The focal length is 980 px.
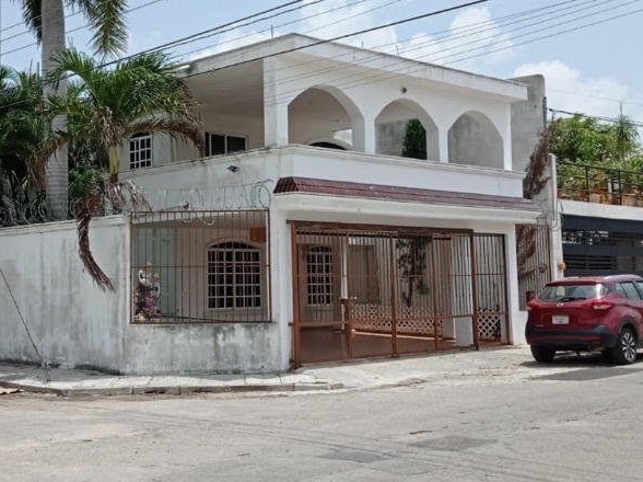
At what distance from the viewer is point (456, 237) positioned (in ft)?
76.9

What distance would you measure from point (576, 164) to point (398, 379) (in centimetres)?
1354

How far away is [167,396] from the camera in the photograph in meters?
16.6

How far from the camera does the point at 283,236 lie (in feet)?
62.8

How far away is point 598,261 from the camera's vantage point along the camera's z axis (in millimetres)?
29774

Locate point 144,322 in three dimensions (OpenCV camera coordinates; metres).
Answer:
(-3.27, 1.51, 18.06)

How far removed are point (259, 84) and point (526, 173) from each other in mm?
8397

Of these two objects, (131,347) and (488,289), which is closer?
(131,347)

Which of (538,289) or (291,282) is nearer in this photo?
(291,282)

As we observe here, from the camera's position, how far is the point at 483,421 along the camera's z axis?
12493 millimetres

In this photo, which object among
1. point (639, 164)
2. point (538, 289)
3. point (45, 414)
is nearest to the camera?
point (45, 414)

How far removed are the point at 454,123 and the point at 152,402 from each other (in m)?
13.7

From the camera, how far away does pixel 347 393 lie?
55.0 ft

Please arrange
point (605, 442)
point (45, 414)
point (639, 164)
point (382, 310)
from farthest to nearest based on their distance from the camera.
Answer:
point (639, 164), point (382, 310), point (45, 414), point (605, 442)

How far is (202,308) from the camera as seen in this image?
20.0 m

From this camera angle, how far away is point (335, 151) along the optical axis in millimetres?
20138

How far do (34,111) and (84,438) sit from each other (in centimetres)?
1198

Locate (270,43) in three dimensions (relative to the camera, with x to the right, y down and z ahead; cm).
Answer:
(-102, -396, 1953)

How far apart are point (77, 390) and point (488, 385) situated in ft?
23.2

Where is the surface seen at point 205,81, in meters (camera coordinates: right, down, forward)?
(-2.68, -3.67, 22.39)

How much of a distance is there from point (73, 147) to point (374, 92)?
22.0 feet

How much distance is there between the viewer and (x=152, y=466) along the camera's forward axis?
974cm

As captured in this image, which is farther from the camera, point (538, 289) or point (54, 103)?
point (538, 289)
